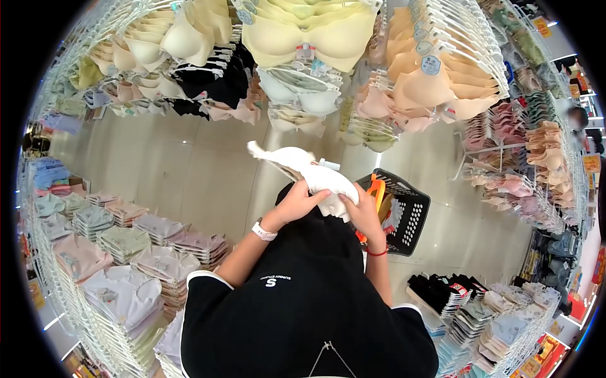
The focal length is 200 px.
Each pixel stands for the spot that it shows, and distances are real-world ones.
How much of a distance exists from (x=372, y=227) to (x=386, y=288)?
0.154 m

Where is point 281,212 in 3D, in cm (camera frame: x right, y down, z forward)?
(-6.3, 2.0, 36.5)

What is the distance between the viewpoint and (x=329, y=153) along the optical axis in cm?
149.4

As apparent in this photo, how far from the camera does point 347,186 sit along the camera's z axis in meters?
0.375

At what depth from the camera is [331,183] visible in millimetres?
373

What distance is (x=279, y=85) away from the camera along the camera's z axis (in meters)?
0.588

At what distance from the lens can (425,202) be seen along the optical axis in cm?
104.4

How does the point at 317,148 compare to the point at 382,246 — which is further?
the point at 317,148

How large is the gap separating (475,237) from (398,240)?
4.343 feet

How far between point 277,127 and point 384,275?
35.63 inches

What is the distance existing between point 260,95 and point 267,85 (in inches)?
15.81

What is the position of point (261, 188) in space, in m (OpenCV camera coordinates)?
(-0.400, -0.105, 1.418)

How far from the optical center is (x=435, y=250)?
5.129ft

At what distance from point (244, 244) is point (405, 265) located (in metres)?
1.610

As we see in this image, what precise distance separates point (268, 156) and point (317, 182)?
0.515 feet

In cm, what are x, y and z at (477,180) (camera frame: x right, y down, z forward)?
(116.1, -15.5, 103.6)

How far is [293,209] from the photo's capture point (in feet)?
1.177

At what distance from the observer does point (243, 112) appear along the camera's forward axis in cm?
90.0

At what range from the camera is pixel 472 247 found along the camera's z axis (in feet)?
5.245
